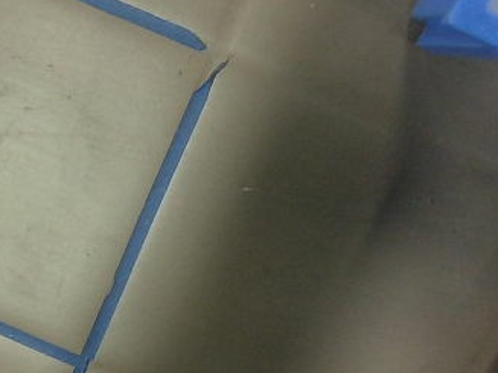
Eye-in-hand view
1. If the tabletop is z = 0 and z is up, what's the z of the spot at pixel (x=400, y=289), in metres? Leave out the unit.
0.000
